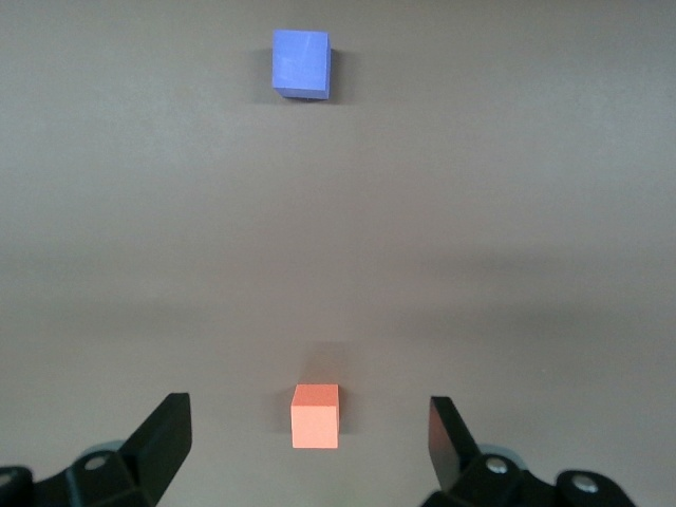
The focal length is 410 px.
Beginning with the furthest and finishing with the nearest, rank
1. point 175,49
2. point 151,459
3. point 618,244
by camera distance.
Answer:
1. point 618,244
2. point 175,49
3. point 151,459

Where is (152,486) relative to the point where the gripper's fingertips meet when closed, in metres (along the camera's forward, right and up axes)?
(-0.043, -0.045, -0.009)

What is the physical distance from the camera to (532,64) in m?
0.494

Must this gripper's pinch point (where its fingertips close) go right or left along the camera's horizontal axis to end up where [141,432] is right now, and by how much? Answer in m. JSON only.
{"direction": "left", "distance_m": 0.049}

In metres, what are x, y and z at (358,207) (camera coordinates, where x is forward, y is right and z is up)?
(0.535, 0.023, 0.062)

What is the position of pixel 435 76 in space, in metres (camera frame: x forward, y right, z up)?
(0.499, 0.116, 0.219)

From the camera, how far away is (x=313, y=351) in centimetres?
58.1

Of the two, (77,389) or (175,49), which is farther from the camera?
(77,389)

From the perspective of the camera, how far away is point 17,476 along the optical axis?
128mm

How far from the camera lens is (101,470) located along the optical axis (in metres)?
0.103

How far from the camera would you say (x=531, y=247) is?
541mm

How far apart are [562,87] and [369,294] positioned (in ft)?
1.165

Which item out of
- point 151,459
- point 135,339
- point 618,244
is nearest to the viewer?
point 151,459

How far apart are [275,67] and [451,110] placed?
22.0cm

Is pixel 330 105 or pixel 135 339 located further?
pixel 135 339

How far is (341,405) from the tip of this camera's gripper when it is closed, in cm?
46.4

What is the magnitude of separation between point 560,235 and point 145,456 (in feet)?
1.810

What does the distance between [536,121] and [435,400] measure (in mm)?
472

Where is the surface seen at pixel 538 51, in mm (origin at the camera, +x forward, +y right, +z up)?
(490, 239, 247)

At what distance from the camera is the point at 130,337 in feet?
1.904

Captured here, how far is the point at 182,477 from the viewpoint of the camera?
2.074 ft

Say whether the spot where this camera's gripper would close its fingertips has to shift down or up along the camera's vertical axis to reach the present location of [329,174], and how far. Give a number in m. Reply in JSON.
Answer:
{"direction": "up", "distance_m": 0.163}

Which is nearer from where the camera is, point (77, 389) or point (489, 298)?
point (489, 298)

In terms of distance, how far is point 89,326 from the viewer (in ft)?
1.896

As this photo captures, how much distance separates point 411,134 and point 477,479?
467mm

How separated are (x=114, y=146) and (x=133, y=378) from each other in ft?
1.081

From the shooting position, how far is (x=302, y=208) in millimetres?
537
